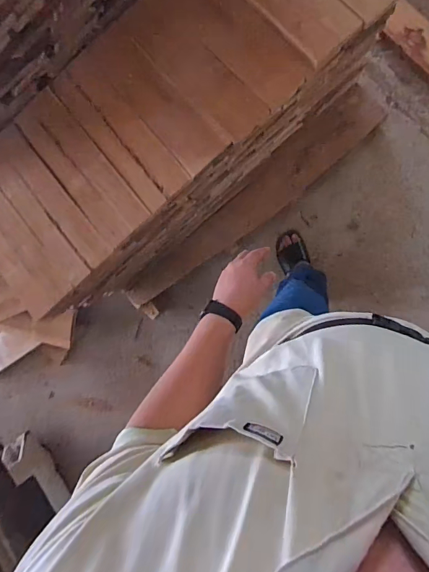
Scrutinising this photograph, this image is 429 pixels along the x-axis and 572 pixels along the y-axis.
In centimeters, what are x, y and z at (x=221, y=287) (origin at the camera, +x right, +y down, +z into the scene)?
(1.3, -0.3, 64.4)

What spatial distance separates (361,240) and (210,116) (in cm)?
76.0

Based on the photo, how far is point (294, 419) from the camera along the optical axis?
0.31m

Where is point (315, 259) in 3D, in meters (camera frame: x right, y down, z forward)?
(0.371, -0.105, 1.443)

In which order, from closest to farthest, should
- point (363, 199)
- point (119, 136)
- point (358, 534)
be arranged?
point (358, 534), point (119, 136), point (363, 199)

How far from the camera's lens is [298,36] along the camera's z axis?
865 millimetres

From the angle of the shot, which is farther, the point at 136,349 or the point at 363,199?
the point at 136,349

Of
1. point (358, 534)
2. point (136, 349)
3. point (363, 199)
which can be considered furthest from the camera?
point (136, 349)

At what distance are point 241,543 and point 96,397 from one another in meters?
1.52

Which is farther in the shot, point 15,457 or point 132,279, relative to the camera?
point 15,457

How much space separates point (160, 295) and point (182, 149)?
0.71m

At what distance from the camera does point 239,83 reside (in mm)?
901

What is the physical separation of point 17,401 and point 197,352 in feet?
4.91

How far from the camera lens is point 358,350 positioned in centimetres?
39.0

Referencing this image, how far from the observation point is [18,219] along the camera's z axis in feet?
3.54

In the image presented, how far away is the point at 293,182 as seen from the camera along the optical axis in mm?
1389

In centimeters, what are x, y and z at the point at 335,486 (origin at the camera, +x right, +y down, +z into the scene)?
(7.6, 12.1, 26.6)

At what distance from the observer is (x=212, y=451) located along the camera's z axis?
0.30 metres

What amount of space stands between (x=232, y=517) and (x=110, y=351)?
1.46 metres

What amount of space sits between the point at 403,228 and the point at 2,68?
1320 mm

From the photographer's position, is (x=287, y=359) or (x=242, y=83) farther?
(x=242, y=83)

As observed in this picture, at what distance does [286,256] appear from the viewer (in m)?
1.46

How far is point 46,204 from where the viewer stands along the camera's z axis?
1.05 metres
